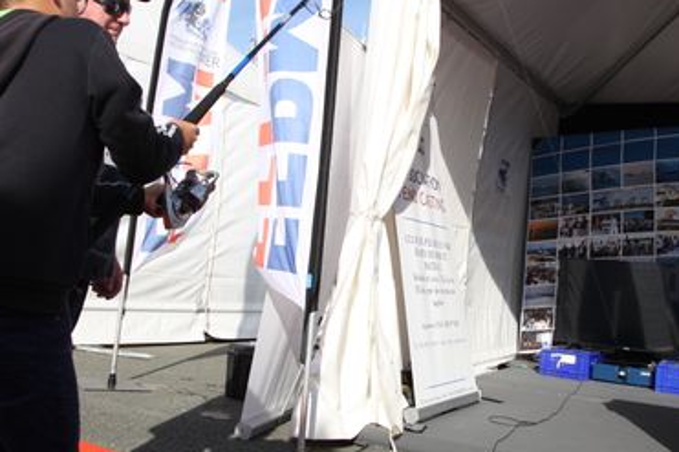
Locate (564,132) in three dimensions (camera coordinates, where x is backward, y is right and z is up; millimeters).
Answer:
(-7611, 2621, 1086)

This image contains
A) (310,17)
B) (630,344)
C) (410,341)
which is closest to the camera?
(310,17)

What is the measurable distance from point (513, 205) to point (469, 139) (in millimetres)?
1991

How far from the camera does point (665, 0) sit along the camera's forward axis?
545 centimetres

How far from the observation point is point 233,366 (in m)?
4.44

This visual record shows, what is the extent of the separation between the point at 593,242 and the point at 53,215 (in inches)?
269

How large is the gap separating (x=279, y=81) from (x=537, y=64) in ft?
12.6

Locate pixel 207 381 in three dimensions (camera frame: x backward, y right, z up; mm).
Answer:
(-5093, -977, -1159)

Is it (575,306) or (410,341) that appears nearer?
(410,341)

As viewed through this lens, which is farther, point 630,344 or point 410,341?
point 630,344

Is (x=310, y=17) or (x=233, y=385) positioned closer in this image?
(x=310, y=17)

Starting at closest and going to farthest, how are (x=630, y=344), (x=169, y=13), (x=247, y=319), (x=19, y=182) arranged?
(x=19, y=182) < (x=169, y=13) < (x=630, y=344) < (x=247, y=319)

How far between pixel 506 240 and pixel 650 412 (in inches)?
99.6

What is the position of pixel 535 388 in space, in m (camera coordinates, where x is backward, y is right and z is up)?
(-5.61, 1.66, -1.37)

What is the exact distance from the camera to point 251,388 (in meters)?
3.65

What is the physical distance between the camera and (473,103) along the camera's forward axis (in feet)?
17.7

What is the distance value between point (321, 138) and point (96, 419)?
1.96 m

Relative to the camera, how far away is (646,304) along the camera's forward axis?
6476mm

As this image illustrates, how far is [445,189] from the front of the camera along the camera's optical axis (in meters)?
4.97

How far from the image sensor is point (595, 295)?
6784 millimetres

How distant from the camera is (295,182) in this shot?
331cm

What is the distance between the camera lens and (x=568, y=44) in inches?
238

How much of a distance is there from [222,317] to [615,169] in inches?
181
